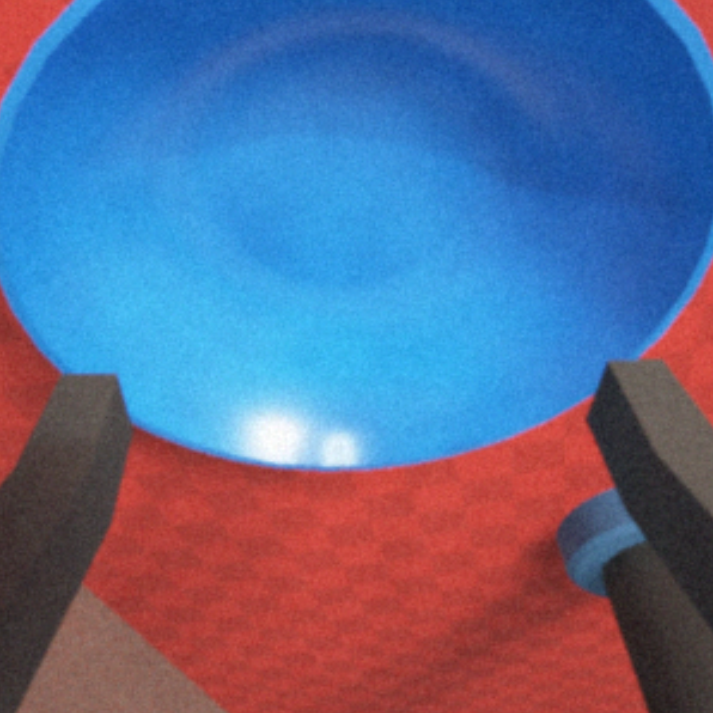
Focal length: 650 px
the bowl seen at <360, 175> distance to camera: 17.6 cm
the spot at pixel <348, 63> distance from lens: 15.0 cm
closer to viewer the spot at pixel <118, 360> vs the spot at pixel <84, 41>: the spot at pixel <84, 41>
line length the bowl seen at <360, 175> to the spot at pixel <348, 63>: 3.3 cm
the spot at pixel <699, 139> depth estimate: 14.0 cm
